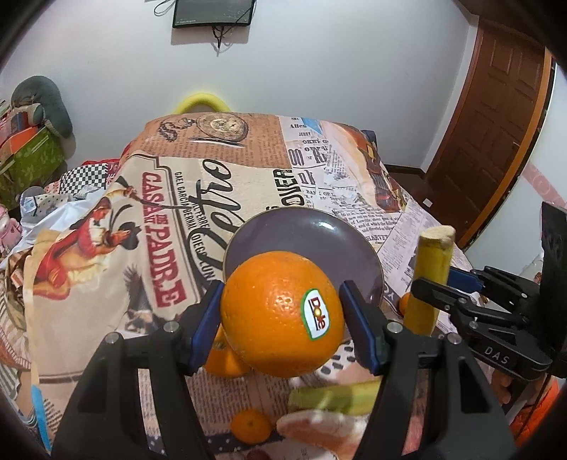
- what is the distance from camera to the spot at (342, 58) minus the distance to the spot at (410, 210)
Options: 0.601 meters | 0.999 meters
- 0.601 meters
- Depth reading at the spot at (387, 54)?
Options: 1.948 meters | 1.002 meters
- 1.002 meters
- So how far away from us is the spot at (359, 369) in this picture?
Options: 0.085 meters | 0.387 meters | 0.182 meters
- 0.182 meters
